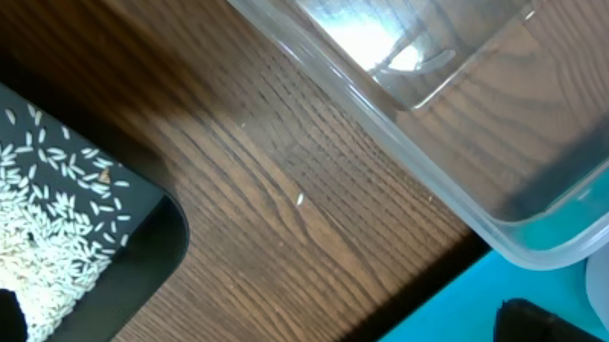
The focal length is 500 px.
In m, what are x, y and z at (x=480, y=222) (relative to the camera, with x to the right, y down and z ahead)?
(0.046, 0.013, 0.134)

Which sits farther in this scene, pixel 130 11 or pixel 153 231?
pixel 153 231

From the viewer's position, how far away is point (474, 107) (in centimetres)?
23.2

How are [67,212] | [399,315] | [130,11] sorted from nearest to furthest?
[130,11]
[67,212]
[399,315]

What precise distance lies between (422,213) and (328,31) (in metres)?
0.104

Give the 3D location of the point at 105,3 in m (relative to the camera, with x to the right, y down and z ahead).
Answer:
(-0.076, -0.064, 0.179)

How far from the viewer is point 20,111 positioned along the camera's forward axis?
18.3cm

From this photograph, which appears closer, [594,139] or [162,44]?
[162,44]

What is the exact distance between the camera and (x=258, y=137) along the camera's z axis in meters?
0.215

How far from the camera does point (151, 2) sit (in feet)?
0.597

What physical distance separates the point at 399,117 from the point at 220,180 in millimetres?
85

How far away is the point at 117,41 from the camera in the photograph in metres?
0.185

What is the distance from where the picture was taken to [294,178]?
0.747ft

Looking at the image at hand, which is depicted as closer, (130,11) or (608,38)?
(130,11)

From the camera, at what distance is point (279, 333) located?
265 mm

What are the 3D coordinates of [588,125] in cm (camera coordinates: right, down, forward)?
(13.7, -2.3, 25.0)

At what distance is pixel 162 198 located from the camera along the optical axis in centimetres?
21.2

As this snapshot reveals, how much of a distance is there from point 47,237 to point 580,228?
0.254 meters

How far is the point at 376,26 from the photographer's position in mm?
206

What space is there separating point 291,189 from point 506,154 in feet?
0.347

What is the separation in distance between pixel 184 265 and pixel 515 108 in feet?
0.564

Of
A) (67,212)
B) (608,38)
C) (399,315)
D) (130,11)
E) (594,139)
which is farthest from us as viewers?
(399,315)
